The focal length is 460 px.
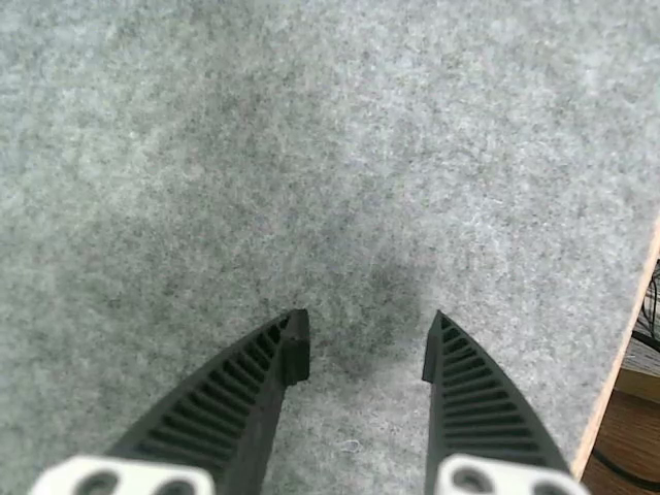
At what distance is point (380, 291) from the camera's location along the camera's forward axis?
0.450ft

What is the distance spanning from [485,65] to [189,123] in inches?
3.67

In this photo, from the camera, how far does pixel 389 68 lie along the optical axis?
0.145 metres

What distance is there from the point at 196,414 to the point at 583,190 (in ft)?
0.418

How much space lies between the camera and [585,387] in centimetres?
13.9

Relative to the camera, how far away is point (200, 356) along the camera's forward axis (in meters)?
0.134

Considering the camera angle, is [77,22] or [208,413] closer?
[208,413]

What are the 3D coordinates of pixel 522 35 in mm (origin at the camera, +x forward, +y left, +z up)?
(149, -58, 68)

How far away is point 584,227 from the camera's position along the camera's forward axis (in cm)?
14.4

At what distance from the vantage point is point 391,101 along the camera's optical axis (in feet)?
0.473

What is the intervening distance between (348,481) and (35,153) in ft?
0.429

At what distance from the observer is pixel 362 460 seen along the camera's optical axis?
0.440 feet

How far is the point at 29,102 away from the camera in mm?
137

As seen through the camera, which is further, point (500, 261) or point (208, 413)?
point (500, 261)

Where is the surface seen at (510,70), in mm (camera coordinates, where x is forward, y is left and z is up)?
(147, -54, 56)

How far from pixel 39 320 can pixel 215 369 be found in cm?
6.7

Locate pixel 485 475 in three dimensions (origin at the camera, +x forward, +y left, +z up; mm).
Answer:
(73, -23, -35)

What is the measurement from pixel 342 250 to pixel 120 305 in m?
0.066

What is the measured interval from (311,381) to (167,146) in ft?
0.265

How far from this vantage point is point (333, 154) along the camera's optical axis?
14.1cm
